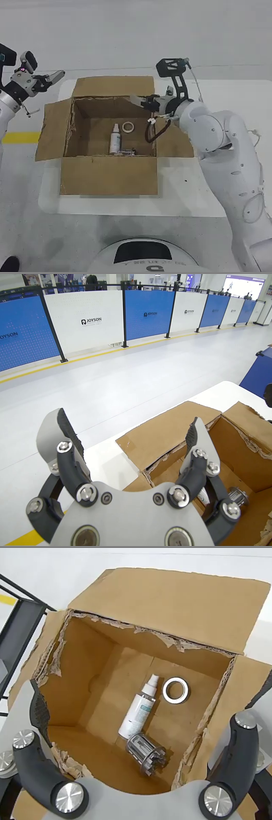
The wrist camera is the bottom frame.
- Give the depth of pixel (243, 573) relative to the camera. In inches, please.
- 40.8in
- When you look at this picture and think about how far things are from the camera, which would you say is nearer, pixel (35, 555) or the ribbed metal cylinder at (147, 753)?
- the ribbed metal cylinder at (147, 753)
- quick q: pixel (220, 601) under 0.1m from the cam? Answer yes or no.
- no
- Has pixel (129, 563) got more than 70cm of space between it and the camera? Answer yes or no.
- yes
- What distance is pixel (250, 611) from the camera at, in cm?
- 21.7cm
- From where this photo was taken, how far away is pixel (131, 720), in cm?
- 39.6cm
